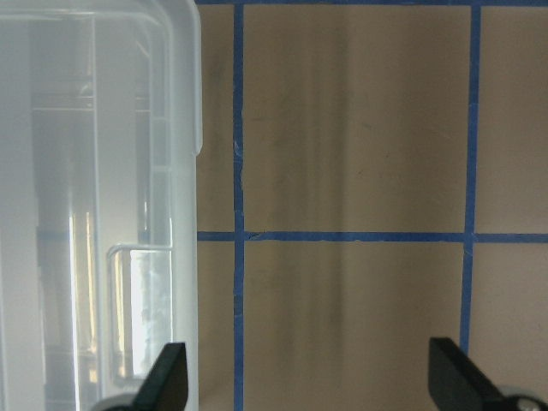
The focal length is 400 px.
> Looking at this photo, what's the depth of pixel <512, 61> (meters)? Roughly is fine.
0.40 meters
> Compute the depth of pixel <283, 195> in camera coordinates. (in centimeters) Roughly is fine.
41 centimeters
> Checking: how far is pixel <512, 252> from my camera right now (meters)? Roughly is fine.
0.41 meters
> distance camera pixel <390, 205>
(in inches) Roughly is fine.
16 inches
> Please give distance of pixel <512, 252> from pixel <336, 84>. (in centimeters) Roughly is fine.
25 centimeters
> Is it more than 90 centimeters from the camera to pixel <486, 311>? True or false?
False
